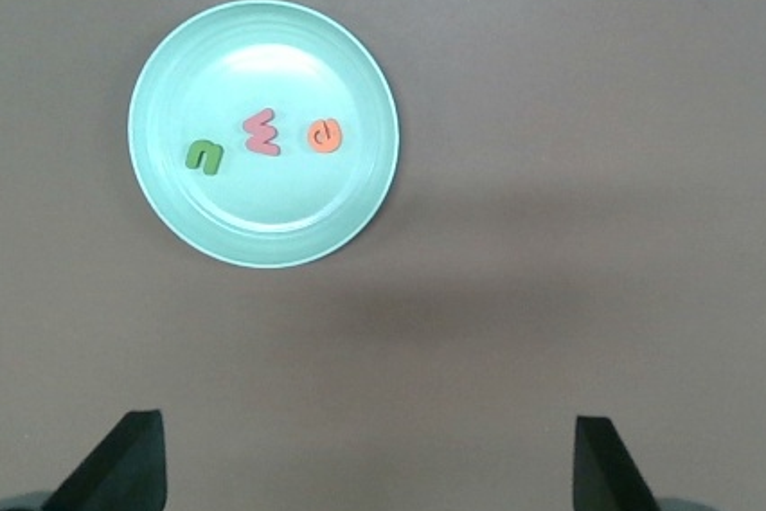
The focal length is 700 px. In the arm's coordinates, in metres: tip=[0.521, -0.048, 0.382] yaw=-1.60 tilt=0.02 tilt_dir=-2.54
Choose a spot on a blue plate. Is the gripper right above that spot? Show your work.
Blue plate: pixel (263, 112)
Where the gripper would land: (397, 189)
Offset right in the picture ≈ -0.101 m
Offset up in the picture ≈ 0.061 m
Picture right, in the arm's axes = (cos(yaw), sin(yaw)) = (cos(-1.60), sin(-1.60)) = (-0.029, -1.000)
Picture up, in the arm's axes = (-sin(yaw), cos(yaw)) = (1.000, -0.029)
Move = offset right × picture right + offset up × picture up = -0.101 × (-0.029, -1.000) + 0.061 × (1.000, -0.029) = (0.064, 0.099) m
New position = tip + move = (0.521, -0.048) + (0.064, 0.099) = (0.585, 0.051) m
Length of the move = √(0.064² + 0.099²) = 0.118 m
Lined up (within 0.02 m)? 0.118 ≥ 0.02, so no
